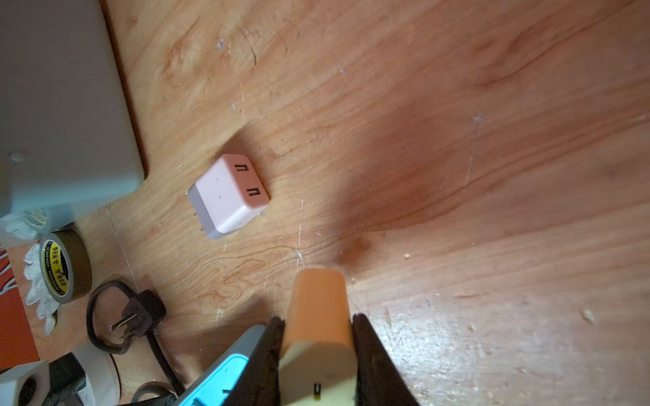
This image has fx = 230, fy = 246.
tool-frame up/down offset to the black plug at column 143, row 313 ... Down 11.7cm
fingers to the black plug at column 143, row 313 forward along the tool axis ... 9.6cm
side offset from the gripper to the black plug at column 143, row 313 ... Left 18.2cm
